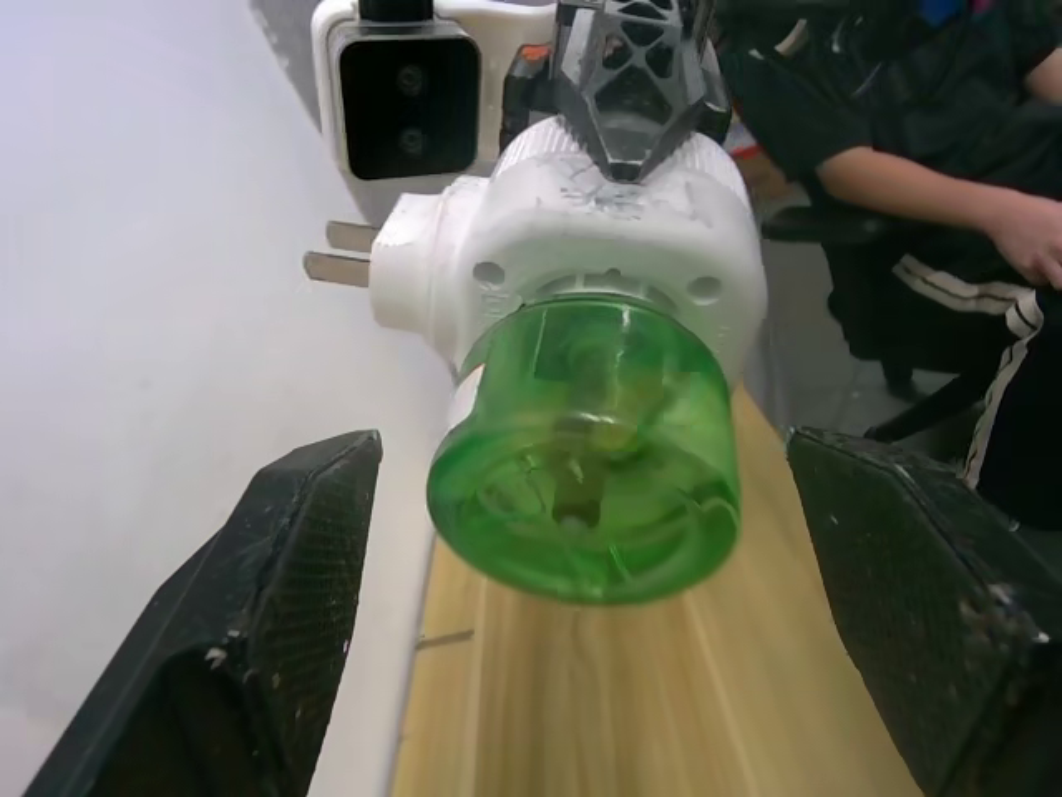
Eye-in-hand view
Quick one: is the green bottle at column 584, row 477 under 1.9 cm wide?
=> No
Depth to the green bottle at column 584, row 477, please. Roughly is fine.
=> Roughly 9 cm
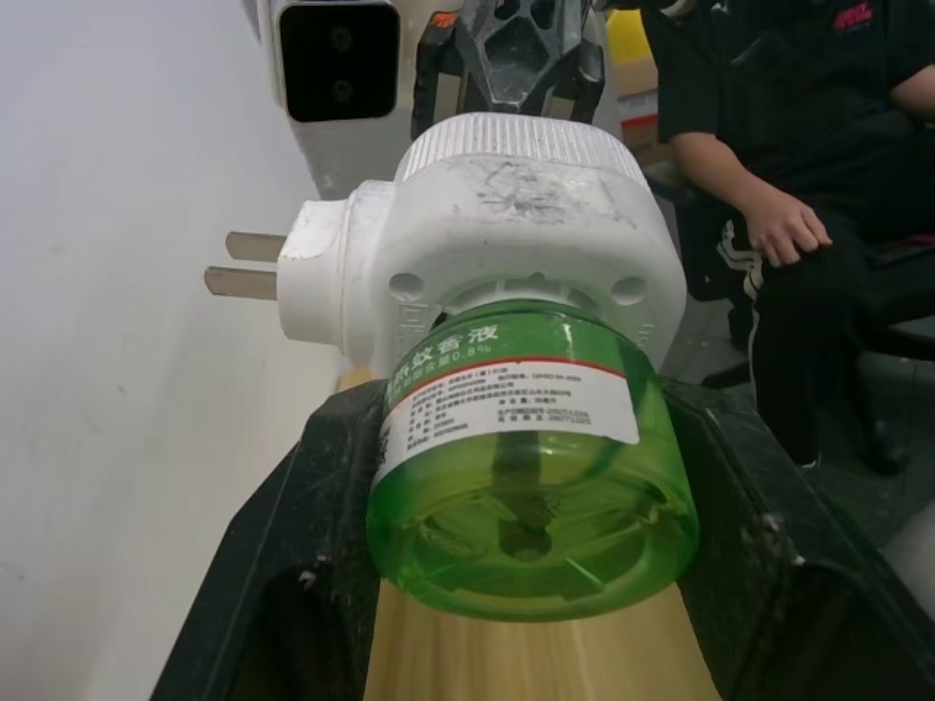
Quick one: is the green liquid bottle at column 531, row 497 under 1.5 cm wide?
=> No
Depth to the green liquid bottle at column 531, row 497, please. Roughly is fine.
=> Roughly 6 cm
